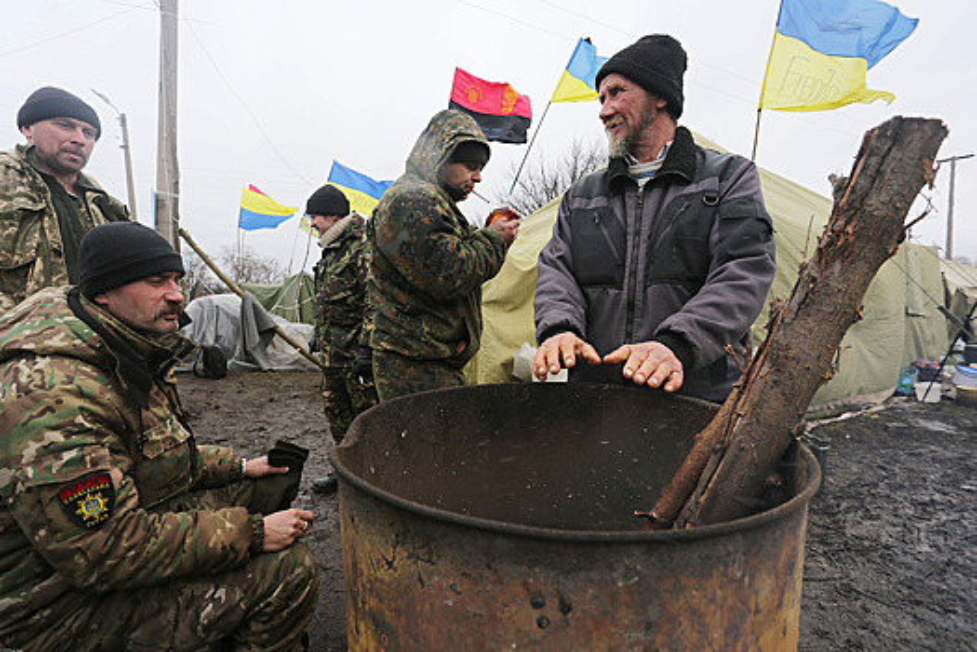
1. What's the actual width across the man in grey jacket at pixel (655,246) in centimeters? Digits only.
50
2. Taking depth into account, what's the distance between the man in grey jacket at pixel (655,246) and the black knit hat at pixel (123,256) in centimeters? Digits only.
115
